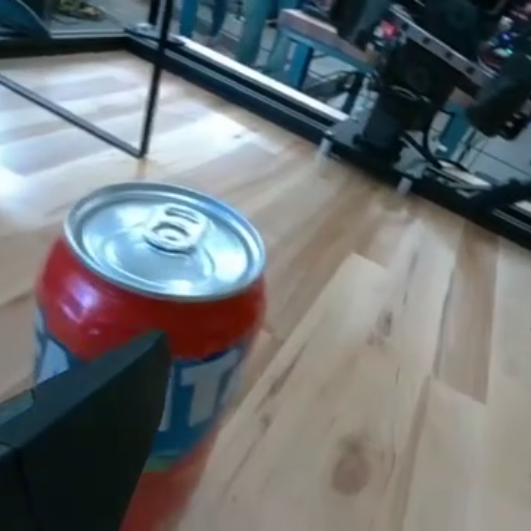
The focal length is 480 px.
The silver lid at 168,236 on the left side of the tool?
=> Yep
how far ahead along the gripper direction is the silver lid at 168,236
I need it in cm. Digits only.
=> 3.2
